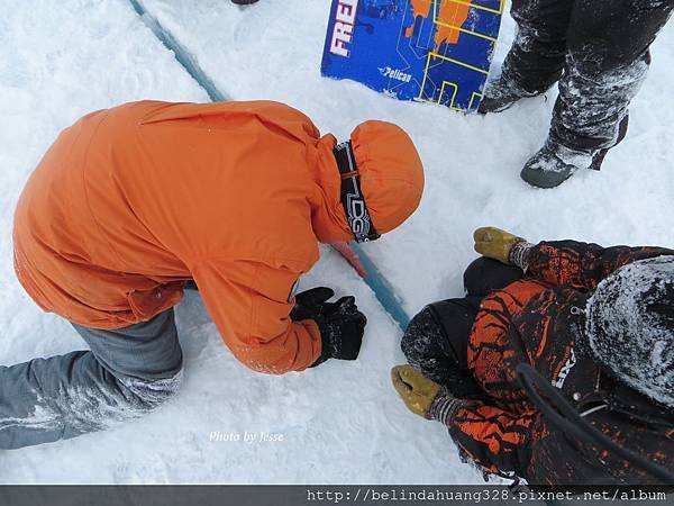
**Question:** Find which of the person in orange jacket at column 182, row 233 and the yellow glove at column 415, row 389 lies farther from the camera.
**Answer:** the yellow glove

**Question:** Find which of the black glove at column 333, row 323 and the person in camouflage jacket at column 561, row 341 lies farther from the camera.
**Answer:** the black glove

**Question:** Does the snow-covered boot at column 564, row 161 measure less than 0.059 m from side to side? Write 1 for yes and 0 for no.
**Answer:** 0

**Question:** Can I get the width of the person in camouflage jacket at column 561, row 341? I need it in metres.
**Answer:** 0.52 m

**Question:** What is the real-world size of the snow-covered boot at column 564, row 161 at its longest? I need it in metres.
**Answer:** 0.32 m

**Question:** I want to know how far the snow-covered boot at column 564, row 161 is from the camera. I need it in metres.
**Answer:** 2.01 m

